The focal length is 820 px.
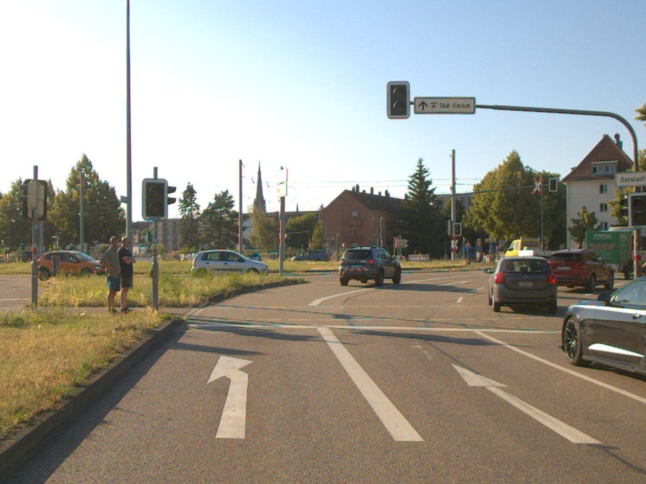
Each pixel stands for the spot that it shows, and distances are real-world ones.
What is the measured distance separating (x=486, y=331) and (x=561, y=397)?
7.53 meters

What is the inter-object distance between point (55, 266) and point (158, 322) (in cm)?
2438

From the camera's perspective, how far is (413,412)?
26.2 feet

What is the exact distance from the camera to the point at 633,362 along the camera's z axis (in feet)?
34.2

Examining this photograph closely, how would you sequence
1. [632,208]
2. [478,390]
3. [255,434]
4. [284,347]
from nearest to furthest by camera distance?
[255,434] → [478,390] → [284,347] → [632,208]

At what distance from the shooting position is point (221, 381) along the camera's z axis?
9.54m

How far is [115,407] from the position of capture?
7.84m

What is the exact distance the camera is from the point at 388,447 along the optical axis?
6.58 metres

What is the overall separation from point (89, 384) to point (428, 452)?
11.9ft

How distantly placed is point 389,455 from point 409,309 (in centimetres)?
1577

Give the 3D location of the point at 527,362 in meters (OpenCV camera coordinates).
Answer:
(2.95, 1.67, 12.05)

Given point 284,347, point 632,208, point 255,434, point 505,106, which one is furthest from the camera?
point 632,208

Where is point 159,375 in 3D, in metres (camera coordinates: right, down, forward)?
(-1.98, 1.55, 9.83)

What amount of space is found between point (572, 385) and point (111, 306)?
12.1 meters

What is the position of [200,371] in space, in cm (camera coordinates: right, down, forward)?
(-154, 156, 1022)

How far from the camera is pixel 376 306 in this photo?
22.8 metres

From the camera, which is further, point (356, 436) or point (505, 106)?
point (505, 106)

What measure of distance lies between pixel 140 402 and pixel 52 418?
1526 millimetres

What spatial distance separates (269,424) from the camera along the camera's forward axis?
7.27 meters

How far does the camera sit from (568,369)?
1136 cm

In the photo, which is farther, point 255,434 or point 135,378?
point 135,378

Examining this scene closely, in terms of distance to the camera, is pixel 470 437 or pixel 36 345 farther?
pixel 36 345

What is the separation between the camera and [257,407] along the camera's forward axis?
26.4 feet
